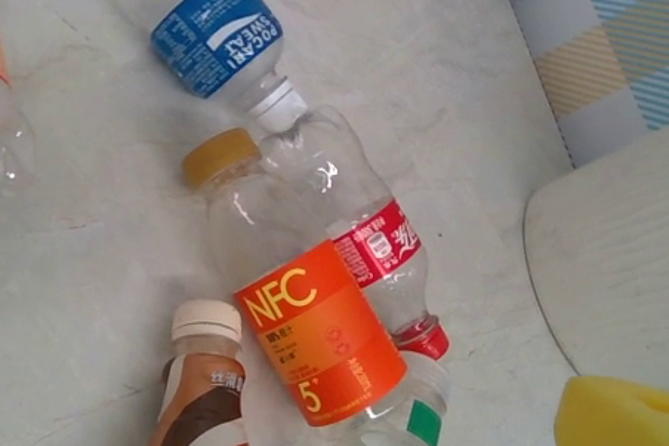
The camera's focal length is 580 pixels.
From the tips of the fingers, how far is it to the NFC bottle at [321, 335]?
Answer: approximately 17.9cm
